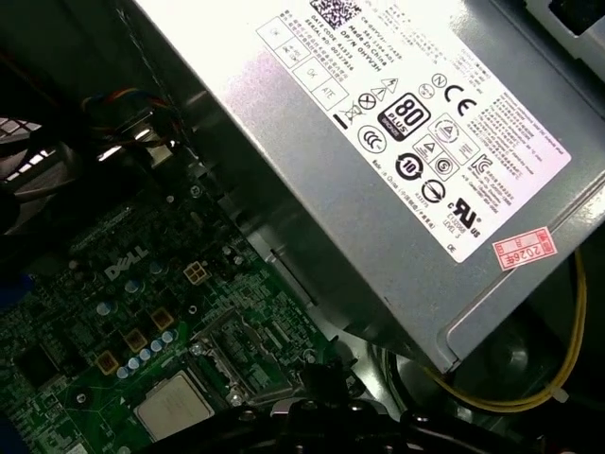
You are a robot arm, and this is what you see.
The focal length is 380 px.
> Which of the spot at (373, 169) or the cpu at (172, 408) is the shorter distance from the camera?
The spot at (373, 169)
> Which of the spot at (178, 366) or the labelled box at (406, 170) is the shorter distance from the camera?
The labelled box at (406, 170)
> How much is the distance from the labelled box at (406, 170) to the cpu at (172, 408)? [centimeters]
18.2 cm
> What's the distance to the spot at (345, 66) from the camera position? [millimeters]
94 mm
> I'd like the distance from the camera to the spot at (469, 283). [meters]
0.086 m
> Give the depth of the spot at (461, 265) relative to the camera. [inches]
3.4 in
